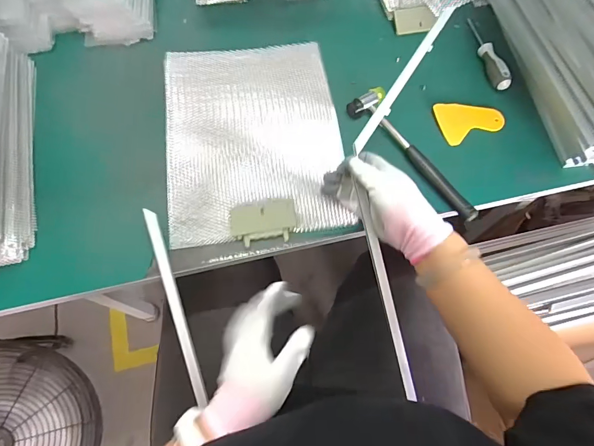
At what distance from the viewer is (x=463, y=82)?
0.602 m

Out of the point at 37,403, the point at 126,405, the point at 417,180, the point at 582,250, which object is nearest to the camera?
the point at 417,180

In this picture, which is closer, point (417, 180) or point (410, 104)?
point (417, 180)

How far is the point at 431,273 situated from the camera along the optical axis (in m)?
0.401

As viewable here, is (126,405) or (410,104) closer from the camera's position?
(410,104)

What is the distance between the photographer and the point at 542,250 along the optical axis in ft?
2.513

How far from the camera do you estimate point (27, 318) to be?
1108 millimetres

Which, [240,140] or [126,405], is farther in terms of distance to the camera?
[126,405]

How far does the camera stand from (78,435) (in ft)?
2.959

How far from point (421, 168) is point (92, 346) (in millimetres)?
1097

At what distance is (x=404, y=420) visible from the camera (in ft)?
0.991

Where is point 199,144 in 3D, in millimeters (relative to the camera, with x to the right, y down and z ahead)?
(-141, -113, 541)

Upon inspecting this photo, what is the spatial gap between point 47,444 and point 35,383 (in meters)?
0.139

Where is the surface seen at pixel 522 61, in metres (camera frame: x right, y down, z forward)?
(0.346, -0.247, 0.570)

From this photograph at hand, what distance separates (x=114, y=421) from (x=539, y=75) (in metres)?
1.179

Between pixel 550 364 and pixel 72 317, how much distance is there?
1260 mm

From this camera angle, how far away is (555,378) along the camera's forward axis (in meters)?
0.344

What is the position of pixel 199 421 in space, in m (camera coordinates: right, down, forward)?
(-0.096, 0.196, 0.369)

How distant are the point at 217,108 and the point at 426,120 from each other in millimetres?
336

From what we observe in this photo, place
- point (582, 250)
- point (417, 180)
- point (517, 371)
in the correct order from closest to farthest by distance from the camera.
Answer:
point (517, 371), point (417, 180), point (582, 250)

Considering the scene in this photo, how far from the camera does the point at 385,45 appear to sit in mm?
638

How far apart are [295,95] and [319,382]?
0.453m

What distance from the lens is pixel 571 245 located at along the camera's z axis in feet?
2.435
